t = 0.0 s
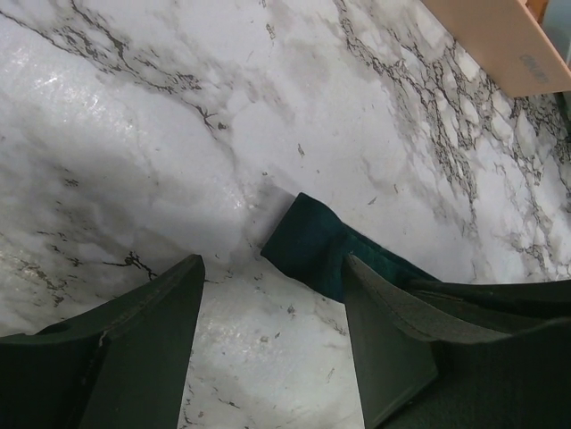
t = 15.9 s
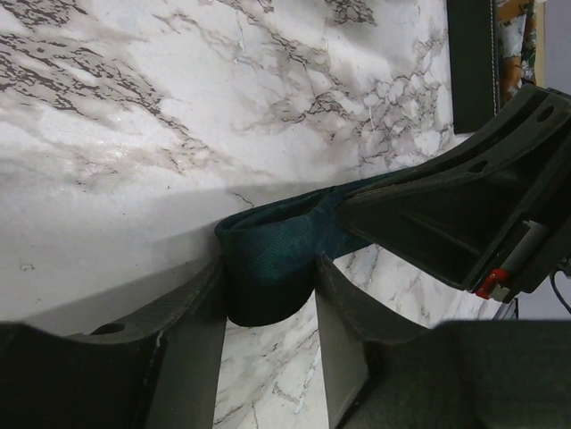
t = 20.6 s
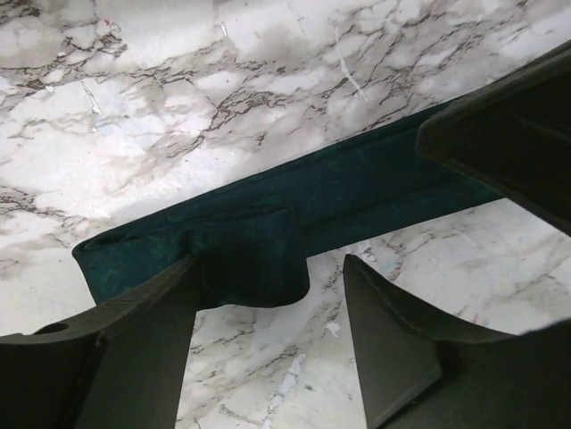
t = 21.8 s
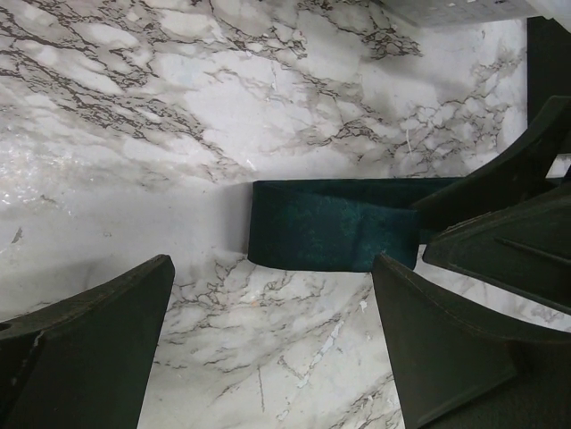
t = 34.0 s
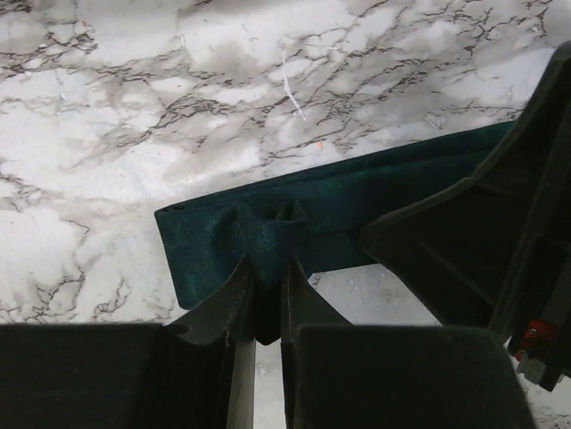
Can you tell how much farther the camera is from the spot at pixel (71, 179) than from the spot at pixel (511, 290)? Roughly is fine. Along the viewing axis, the spot at pixel (71, 179) lies beyond the spot at pixel (511, 290) by 0.09 m.
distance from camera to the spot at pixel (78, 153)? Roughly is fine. The camera is separated from the spot at pixel (78, 153) by 0.20 m.
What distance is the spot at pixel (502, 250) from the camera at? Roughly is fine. The camera is separated from the spot at pixel (502, 250) by 0.12 m.
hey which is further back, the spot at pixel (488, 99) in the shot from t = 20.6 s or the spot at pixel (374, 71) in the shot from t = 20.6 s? Of the spot at pixel (488, 99) in the shot from t = 20.6 s and the spot at pixel (374, 71) in the shot from t = 20.6 s, the more distant from the viewpoint is the spot at pixel (374, 71) in the shot from t = 20.6 s.
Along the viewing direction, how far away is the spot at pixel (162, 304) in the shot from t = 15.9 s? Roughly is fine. Looking through the camera, the spot at pixel (162, 304) in the shot from t = 15.9 s is about 0.09 m away.
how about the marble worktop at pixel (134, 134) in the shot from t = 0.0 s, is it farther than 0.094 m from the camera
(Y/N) Y.
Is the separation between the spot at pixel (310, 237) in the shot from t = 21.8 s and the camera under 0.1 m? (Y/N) N.
